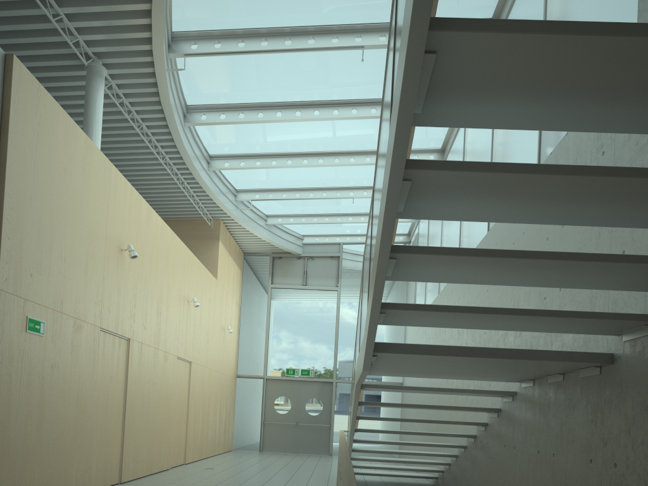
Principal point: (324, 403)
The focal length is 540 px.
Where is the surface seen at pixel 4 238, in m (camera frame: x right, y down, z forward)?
(-2.79, -1.44, 4.69)

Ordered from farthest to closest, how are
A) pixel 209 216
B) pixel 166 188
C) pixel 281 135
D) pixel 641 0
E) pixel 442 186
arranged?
pixel 209 216 → pixel 166 188 → pixel 281 135 → pixel 641 0 → pixel 442 186

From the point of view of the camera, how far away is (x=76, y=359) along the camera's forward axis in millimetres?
6057

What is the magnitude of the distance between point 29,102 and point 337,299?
35.4 feet

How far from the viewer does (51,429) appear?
5616mm

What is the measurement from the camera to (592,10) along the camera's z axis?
13.2 ft

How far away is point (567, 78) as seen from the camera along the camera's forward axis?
164 centimetres

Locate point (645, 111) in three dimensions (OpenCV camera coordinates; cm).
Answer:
(107, -97, 179)

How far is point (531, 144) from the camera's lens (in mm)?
5258

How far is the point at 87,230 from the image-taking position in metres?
6.15

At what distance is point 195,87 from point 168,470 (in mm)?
6129

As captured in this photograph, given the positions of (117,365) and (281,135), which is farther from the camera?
(281,135)

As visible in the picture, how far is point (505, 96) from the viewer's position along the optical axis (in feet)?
5.72

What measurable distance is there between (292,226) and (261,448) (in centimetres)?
617

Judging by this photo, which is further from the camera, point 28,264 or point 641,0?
point 28,264

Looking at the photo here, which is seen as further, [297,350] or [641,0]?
[297,350]

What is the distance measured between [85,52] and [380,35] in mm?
3618

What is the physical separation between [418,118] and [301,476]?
26.7 feet

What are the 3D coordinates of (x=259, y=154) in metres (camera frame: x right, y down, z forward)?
(-1.22, -4.74, 10.21)

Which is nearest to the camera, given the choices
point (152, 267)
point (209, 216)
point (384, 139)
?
point (384, 139)

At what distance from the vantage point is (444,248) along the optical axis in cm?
242

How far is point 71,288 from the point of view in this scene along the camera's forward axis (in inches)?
232

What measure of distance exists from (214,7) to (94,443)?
17.9 ft
